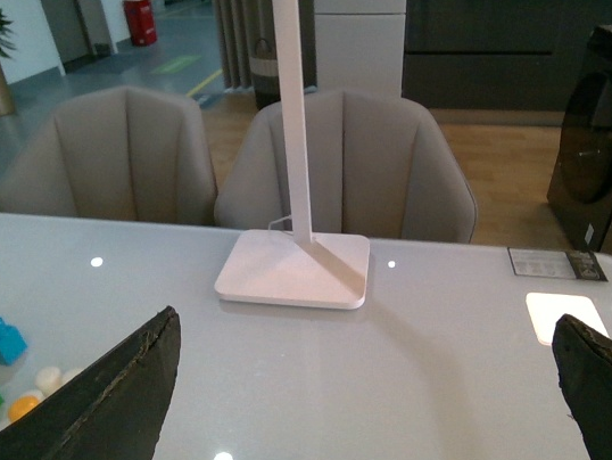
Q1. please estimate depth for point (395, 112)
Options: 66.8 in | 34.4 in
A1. 34.4 in

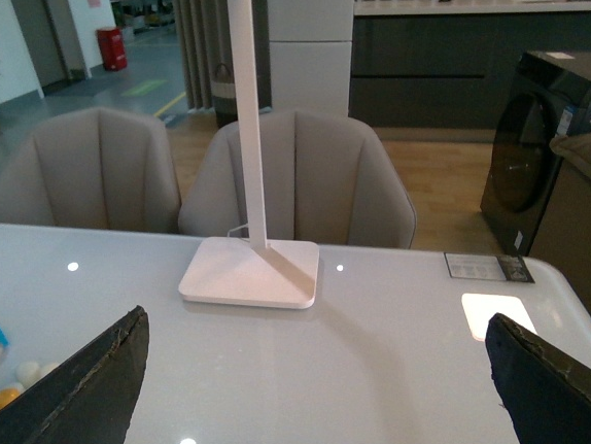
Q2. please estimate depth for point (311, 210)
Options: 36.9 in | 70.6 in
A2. 36.9 in

